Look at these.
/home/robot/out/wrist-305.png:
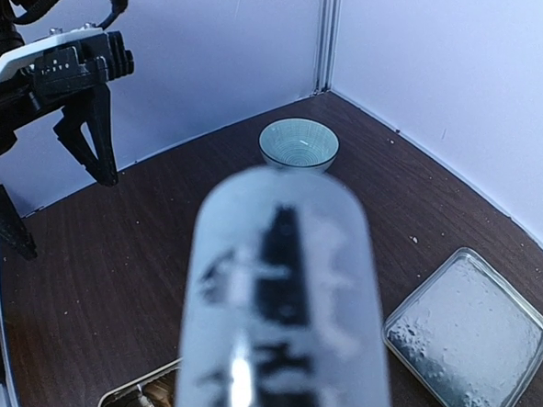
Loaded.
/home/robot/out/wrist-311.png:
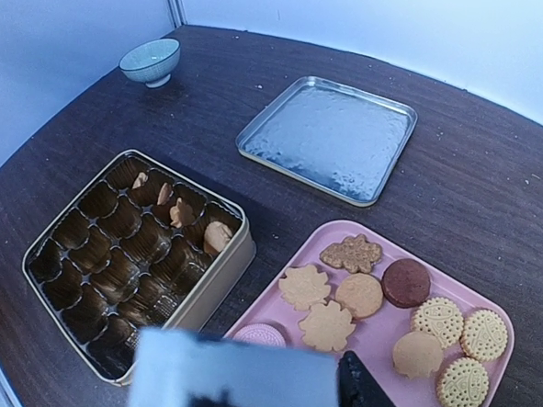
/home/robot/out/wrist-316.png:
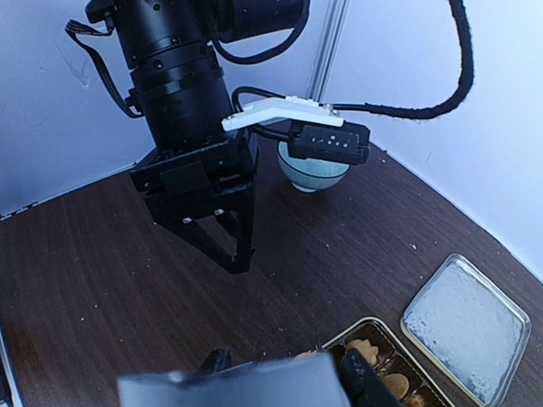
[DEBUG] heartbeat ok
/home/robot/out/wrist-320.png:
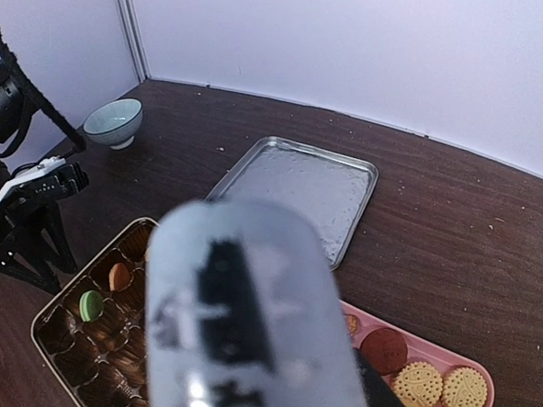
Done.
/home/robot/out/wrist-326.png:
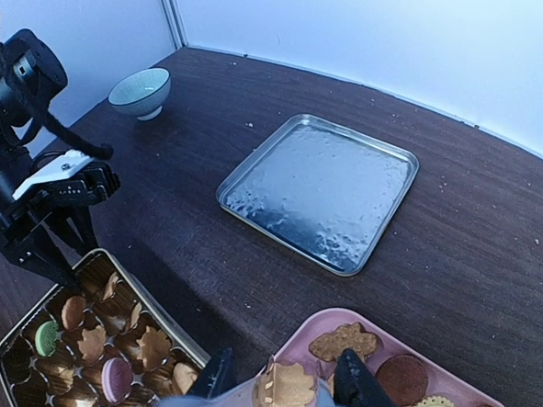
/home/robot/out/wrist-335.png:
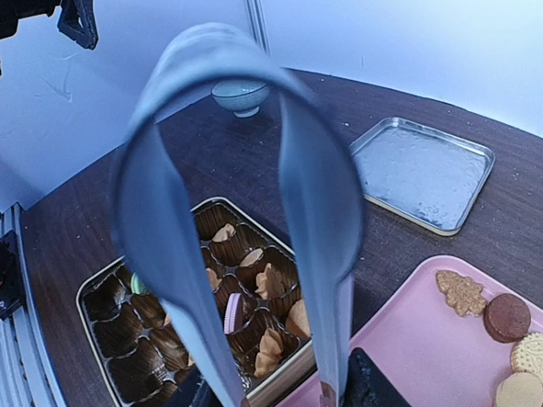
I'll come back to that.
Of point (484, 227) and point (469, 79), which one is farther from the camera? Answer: Point (469, 79)
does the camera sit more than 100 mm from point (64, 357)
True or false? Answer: True
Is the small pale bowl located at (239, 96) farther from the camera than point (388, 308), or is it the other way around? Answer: The small pale bowl located at (239, 96)
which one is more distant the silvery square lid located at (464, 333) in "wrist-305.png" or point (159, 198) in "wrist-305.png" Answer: Point (159, 198) in "wrist-305.png"
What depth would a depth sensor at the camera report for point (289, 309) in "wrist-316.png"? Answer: 338 mm
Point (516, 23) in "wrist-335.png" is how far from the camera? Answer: 328 mm
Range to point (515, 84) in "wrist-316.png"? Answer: 381 mm
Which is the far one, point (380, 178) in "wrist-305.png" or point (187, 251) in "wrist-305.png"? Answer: Point (380, 178) in "wrist-305.png"
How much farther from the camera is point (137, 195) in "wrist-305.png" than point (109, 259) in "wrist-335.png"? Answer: 78 mm
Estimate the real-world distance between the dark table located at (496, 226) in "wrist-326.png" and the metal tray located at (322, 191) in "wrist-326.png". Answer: 212 mm
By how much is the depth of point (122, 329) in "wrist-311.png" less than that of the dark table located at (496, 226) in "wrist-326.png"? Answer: 66 mm
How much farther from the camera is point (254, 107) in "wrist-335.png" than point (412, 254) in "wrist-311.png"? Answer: 269 mm
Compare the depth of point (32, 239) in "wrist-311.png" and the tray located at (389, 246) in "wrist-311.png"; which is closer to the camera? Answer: The tray located at (389, 246) in "wrist-311.png"
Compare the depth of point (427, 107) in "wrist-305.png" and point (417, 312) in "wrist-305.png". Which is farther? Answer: Point (427, 107) in "wrist-305.png"
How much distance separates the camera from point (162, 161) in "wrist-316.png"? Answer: 160 mm
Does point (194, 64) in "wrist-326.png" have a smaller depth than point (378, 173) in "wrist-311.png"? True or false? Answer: False
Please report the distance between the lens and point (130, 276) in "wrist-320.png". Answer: 292 mm
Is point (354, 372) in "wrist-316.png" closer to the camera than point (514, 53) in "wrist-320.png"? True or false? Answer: True
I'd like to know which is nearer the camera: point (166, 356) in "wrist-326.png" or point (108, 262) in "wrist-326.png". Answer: Point (166, 356) in "wrist-326.png"
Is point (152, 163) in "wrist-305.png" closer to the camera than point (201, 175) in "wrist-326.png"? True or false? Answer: False
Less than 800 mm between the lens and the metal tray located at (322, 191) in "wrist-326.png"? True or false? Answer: True
